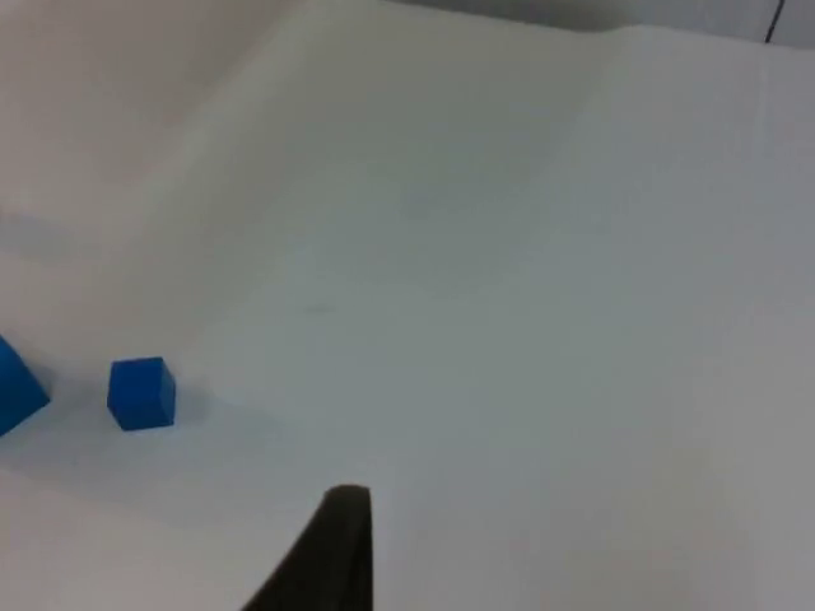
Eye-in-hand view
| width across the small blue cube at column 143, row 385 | 37 mm. |
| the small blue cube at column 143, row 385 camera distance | 428 mm. |
